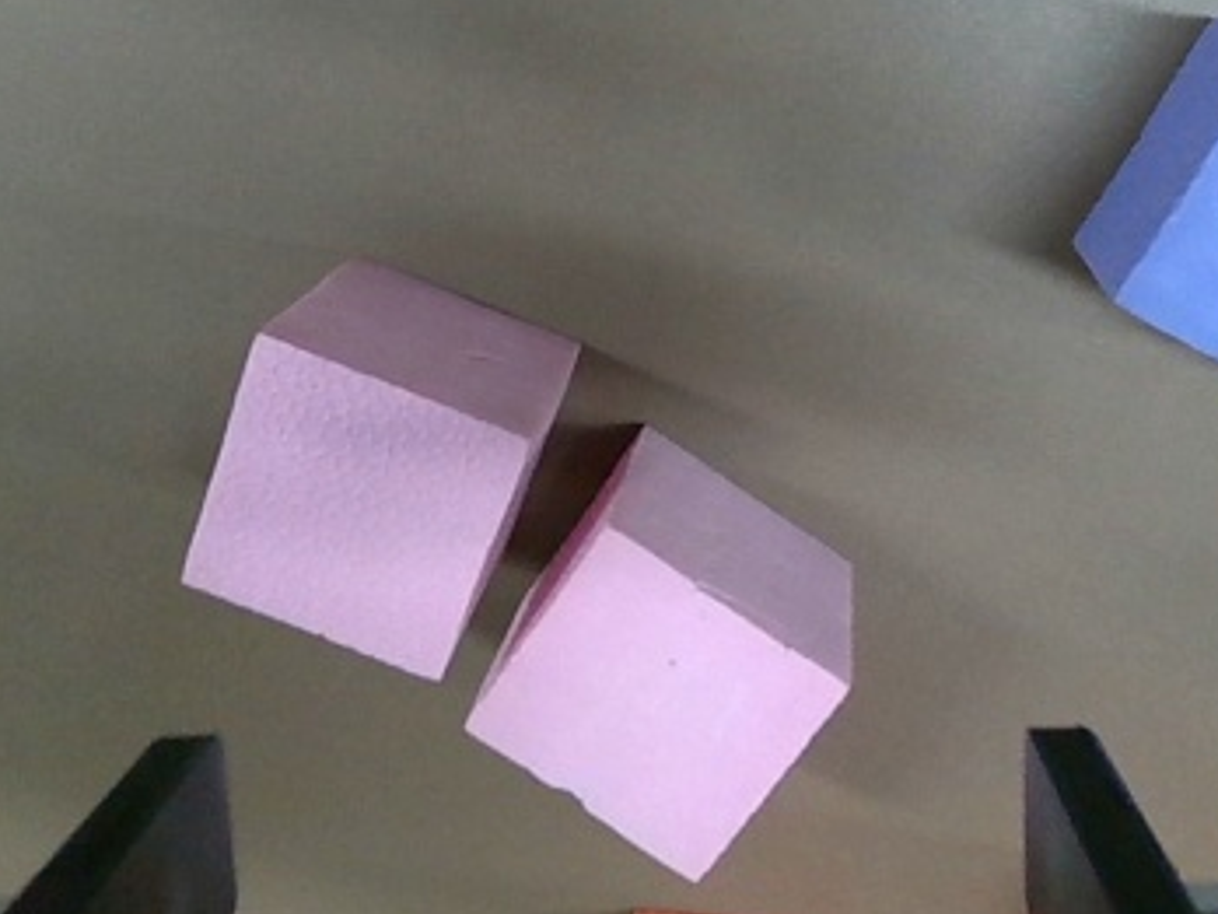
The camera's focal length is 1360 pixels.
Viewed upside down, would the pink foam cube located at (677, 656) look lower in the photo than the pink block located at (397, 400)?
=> no
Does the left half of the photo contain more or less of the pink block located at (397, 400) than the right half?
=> more
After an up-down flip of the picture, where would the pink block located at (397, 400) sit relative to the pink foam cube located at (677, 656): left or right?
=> left
